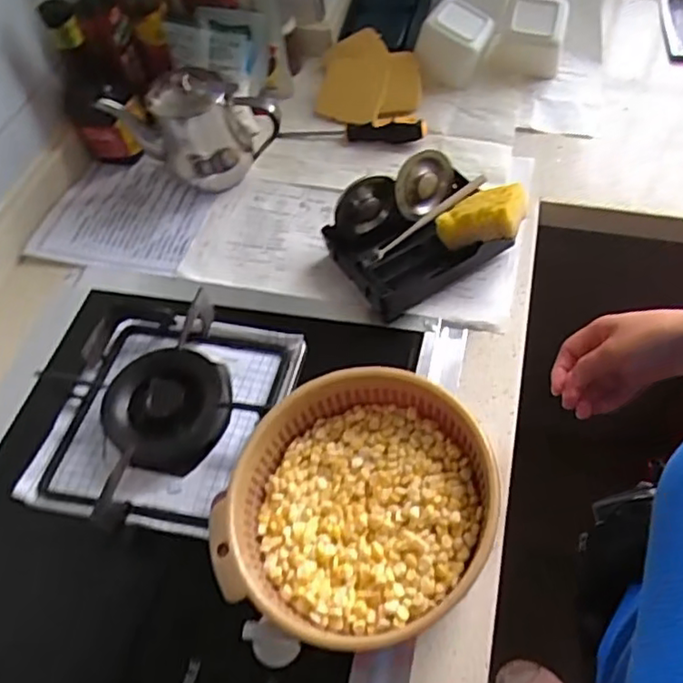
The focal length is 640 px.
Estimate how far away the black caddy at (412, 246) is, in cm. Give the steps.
Edge pixels: (354, 285), (520, 184)
Actual span ~ 21.8 cm
Span in the image = sqrt((520 - 354)**2 + (285 - 184)**2) = 194 px
Depth = focal length * actual span / span in the image = 640 * 21.8 / 194 = 71.9 cm
